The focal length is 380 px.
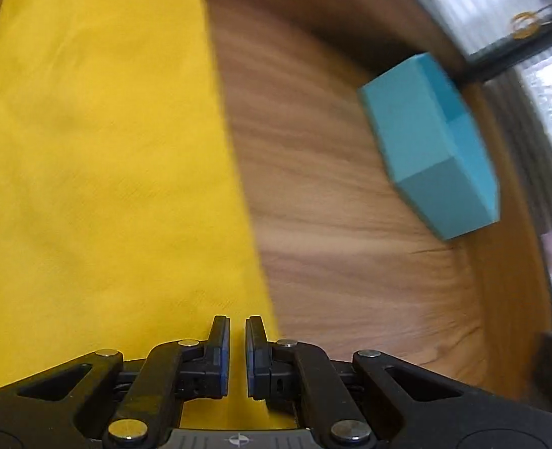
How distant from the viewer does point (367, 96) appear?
456mm

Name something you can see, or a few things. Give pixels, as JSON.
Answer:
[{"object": "yellow shopping bag", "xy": [109, 145]}, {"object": "teal box", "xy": [431, 145]}]

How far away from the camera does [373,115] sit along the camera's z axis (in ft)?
1.471

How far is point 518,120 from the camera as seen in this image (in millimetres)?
538

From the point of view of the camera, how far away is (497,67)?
551mm

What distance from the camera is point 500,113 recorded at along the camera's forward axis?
553mm

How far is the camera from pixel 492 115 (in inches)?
21.96
